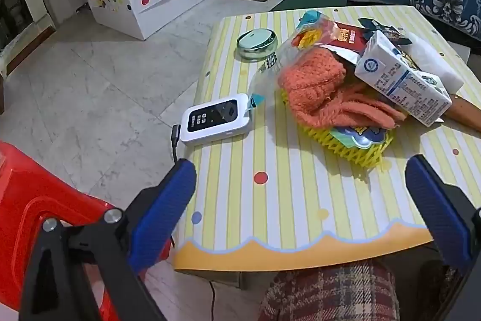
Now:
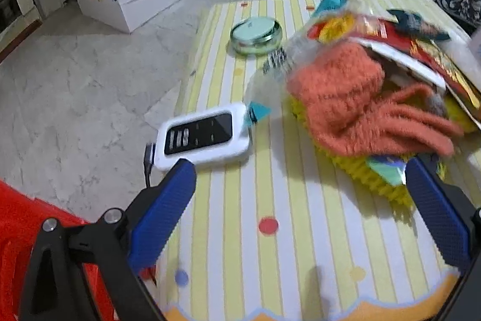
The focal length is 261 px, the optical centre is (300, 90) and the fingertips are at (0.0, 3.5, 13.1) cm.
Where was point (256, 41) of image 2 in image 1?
[257, 48]
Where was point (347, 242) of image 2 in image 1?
[316, 191]
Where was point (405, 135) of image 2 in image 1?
[356, 113]
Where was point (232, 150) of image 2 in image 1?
[237, 125]
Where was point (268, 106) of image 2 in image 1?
[264, 96]
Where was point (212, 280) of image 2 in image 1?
[219, 218]
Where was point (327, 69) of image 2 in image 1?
[304, 68]
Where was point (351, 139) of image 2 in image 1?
[320, 116]
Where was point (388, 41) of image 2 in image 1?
[354, 46]
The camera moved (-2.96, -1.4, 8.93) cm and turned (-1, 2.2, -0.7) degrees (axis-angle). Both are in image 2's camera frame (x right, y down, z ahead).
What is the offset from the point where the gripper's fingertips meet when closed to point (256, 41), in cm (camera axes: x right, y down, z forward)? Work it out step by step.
Match in image 1: (257, 48)
Lens distortion: too large to triangulate
Depth ≈ 31.6 cm
Right of the camera = (x - centre x) × depth / focal length = (256 - 300) × 31.6 / 261 = -5.3 cm
Down from the camera = (y - centre y) × depth / focal length = (41 - 90) × 31.6 / 261 = -5.9 cm
From the fingertips = (right, down, depth) - fingertips = (-5.3, -5.9, 31.6) - (0.0, 3.5, 13.1) = (-5.3, -9.4, 18.5) cm
If I closed now, would that point be between the fingertips? no
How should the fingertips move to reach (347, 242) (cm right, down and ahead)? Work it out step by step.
Match in image 1: (316, 191)
Lens distortion: too large to triangulate
Depth ≈ 17.1 cm
Right of the camera ≈ 3.6 cm
Down from the camera ≈ 11.5 cm
From the fingertips = (right, down, depth) - fingertips = (3.6, 11.5, 17.1) - (0.0, 3.5, 13.1) = (3.6, 8.0, 4.0) cm
If I closed now, would that point be between the fingertips? no
